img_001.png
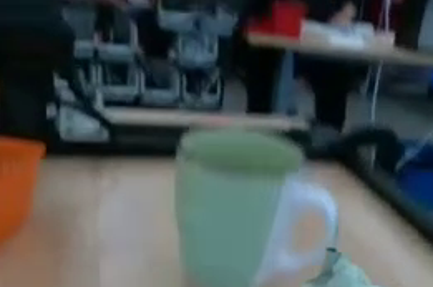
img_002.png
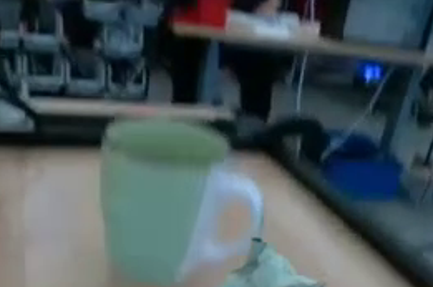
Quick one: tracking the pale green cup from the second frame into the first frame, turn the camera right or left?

Right

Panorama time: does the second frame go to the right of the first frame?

Yes

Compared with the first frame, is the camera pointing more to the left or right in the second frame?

Right

